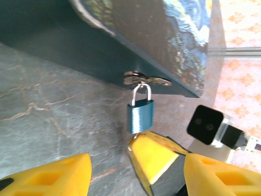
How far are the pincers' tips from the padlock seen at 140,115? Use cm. 4.8 centimeters
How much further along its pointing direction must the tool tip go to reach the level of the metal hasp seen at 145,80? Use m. 0.053 meters
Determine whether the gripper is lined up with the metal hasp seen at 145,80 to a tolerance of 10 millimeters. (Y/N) N
